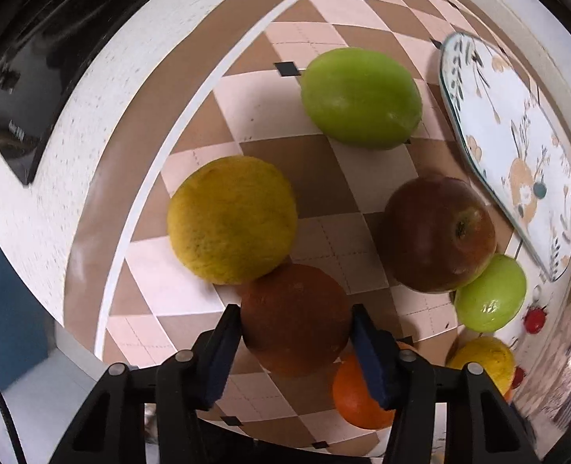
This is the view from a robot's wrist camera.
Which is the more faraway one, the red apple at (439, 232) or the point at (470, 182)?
the point at (470, 182)
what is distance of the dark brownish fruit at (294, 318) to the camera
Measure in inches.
3.7 inches
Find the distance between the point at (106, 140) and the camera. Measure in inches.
5.0 inches
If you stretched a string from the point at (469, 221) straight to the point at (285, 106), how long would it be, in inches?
4.7 inches
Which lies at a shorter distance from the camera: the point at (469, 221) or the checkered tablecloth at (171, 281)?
the point at (469, 221)
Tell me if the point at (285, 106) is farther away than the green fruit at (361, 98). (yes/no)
yes
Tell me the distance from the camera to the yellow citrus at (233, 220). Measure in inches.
3.3 inches
